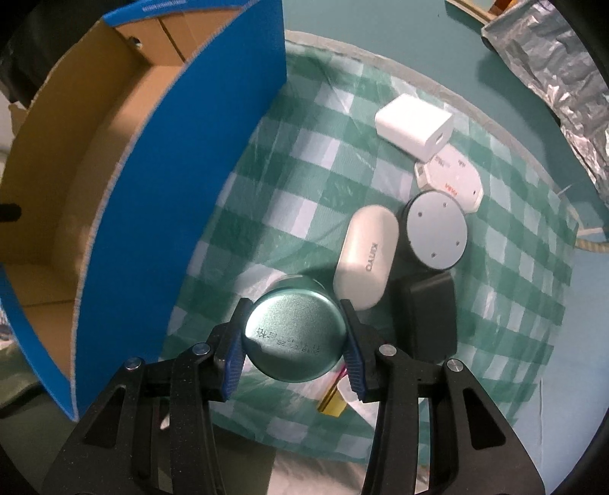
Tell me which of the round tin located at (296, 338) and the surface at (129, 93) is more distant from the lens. My answer is the surface at (129, 93).
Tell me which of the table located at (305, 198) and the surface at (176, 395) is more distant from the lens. My answer is the table located at (305, 198).
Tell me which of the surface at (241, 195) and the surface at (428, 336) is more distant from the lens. My answer is the surface at (241, 195).
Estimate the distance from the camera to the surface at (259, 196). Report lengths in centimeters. About 18.0 centimeters.
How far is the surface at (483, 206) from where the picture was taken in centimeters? Close to 17.4 centimeters.
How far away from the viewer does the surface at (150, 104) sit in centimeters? Depth: 18.9 centimeters.
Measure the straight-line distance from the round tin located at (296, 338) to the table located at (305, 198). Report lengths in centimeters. Around 11.6 centimeters, point to point.
